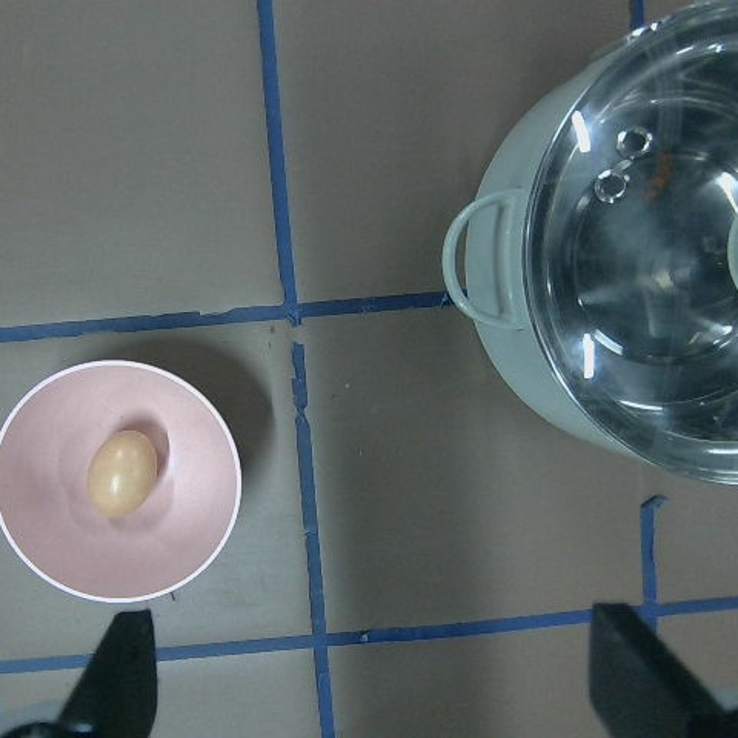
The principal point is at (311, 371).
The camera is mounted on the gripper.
> To reach the lid, what x, y, z offset in cm should be added to the fingertip position? Axes are the camera's: x right, y down, z forward.
20.4, -14.8, 27.6
